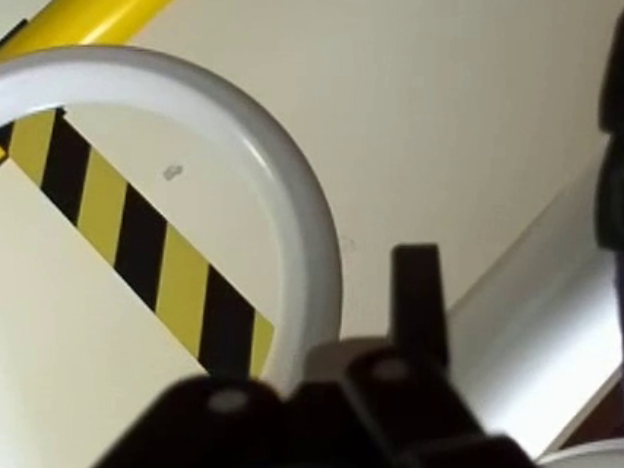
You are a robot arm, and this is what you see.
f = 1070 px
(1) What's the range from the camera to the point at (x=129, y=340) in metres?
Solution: 1.55m
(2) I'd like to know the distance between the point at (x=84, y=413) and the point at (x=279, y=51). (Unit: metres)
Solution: 0.58m
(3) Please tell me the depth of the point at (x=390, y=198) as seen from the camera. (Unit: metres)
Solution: 1.63m
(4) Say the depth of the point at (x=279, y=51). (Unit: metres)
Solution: 1.55m
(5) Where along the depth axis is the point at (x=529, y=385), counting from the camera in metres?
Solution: 0.24m
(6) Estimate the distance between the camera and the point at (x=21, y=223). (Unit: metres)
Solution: 1.48m
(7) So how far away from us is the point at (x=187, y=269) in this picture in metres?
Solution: 0.72m
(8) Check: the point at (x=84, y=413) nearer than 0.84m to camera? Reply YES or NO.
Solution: NO
